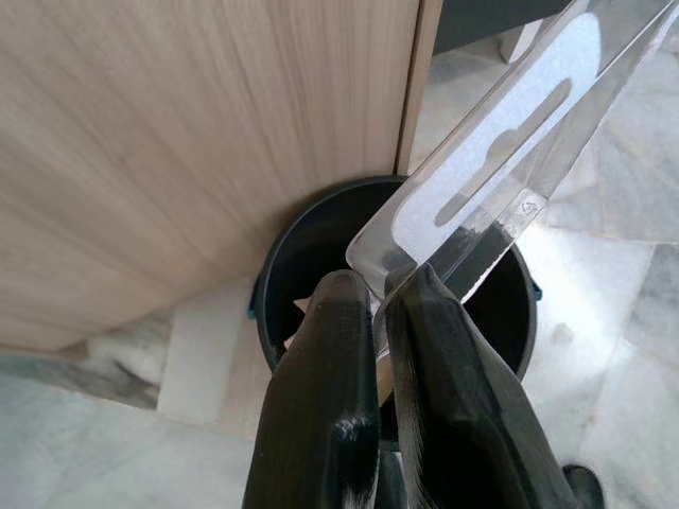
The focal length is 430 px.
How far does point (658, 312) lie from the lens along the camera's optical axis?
0.717 m

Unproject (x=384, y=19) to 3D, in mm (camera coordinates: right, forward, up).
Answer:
(31, 331, 180)

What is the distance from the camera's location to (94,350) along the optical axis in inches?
29.57

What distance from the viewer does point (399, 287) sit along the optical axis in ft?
0.272

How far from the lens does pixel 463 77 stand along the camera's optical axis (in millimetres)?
853

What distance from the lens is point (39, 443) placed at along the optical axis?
0.710m

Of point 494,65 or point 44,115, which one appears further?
point 494,65

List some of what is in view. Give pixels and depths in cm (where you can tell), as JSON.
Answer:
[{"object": "black rubbish bin", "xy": [277, 248], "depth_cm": 47.2}, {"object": "clear plastic package", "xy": [499, 159]}]

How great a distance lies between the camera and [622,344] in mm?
703

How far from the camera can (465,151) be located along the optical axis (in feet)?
0.256

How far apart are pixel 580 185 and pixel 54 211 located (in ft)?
2.618

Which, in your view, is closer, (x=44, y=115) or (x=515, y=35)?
(x=44, y=115)

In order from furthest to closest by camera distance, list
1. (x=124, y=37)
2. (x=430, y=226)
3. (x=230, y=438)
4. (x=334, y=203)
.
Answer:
(x=230, y=438) → (x=334, y=203) → (x=124, y=37) → (x=430, y=226)

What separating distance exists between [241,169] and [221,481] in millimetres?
511

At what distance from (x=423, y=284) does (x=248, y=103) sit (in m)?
0.315

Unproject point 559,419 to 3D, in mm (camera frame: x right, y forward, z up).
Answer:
(338, 675, -258)

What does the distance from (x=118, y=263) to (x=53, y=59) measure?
303 mm

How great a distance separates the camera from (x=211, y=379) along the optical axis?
0.716 metres
